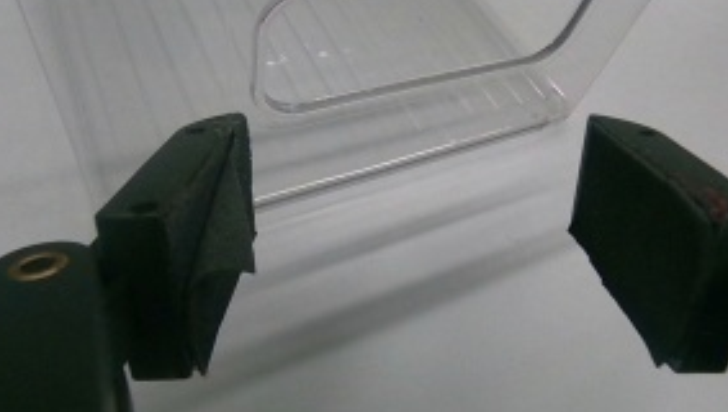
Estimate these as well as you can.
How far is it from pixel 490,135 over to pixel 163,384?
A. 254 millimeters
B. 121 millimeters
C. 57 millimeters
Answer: B
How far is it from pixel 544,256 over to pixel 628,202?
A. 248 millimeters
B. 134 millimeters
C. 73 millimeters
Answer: C
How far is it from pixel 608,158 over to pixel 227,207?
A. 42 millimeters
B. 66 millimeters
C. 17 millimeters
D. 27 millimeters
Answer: B
